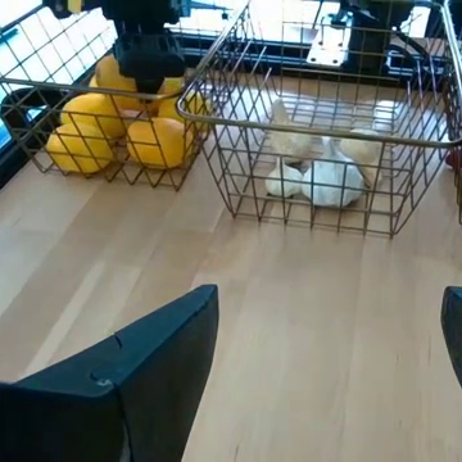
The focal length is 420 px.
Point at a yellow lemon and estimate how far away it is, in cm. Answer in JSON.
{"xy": [78, 149], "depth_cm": 41.9}
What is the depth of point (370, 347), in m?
0.310
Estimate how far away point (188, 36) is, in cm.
62.4
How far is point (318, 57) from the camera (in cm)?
58.1
